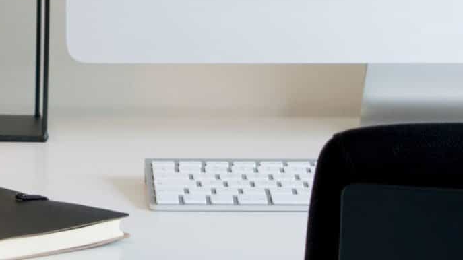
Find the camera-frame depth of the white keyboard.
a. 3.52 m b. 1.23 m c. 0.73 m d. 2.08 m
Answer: b
